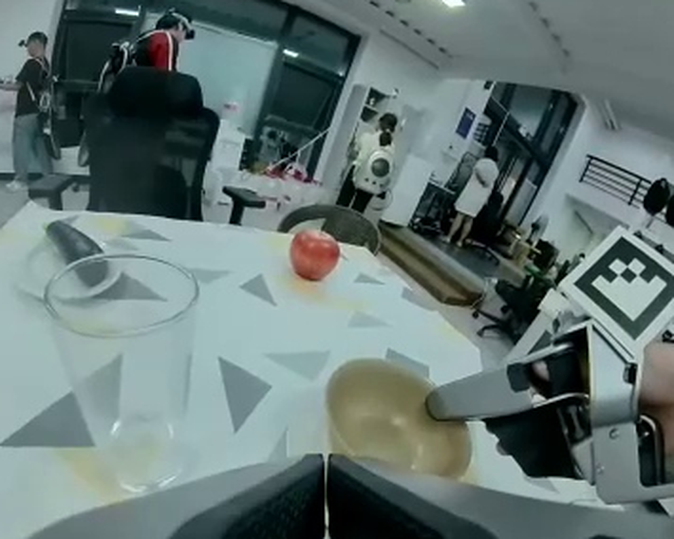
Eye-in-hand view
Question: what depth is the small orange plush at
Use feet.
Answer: no small orange plush in this image

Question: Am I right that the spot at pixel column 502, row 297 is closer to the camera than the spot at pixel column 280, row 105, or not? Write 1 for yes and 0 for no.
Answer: 1

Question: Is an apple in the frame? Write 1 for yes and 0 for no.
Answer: 1

